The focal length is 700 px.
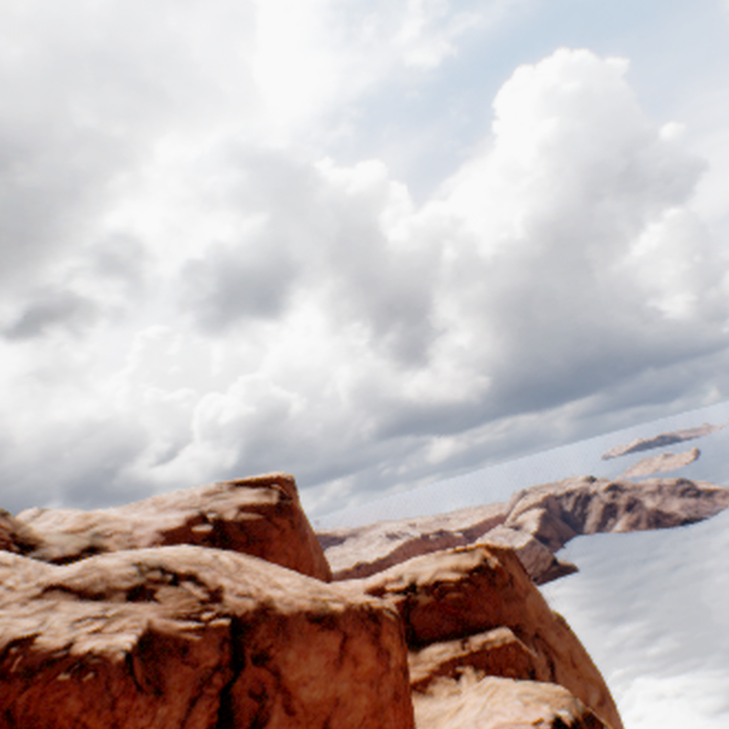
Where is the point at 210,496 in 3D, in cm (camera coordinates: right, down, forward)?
(-778, 683, 3732)

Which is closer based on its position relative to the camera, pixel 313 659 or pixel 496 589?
pixel 313 659

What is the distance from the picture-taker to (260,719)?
25.4 metres

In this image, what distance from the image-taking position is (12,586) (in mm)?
25805

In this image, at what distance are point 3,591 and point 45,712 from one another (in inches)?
231

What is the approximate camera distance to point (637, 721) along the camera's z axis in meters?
61.6

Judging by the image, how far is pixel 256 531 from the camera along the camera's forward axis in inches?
1397

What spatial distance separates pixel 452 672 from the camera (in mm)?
41861

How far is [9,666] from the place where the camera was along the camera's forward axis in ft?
71.9

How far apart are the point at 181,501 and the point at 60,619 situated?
1286 centimetres

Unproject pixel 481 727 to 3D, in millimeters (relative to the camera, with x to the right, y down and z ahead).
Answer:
(4951, 15058, 29906)

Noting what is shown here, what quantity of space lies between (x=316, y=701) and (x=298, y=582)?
5168 mm

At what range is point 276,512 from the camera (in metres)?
37.1

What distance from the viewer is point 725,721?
56880mm

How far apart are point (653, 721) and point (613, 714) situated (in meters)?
15.0

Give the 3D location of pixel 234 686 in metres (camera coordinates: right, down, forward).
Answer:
(-4.36, 11.08, 25.32)

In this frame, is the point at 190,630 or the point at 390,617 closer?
the point at 190,630

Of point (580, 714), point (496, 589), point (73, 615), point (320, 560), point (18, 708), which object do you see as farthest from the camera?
point (496, 589)

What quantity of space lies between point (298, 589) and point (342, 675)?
3.81 m

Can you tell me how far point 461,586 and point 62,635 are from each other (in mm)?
30087

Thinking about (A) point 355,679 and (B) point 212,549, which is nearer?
(A) point 355,679

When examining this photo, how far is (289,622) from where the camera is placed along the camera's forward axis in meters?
27.5

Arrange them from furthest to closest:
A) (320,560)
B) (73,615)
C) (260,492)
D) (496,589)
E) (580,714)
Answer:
(496,589) > (320,560) > (260,492) > (580,714) > (73,615)
